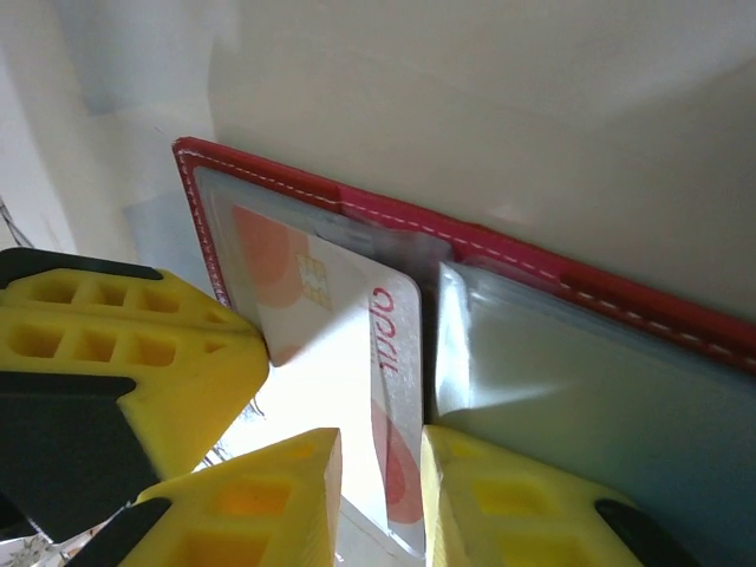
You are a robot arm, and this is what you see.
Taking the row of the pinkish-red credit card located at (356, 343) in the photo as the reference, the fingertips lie below it.
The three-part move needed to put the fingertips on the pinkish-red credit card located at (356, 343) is 0.006 meters left, 0.018 meters up and 0.012 meters forward.
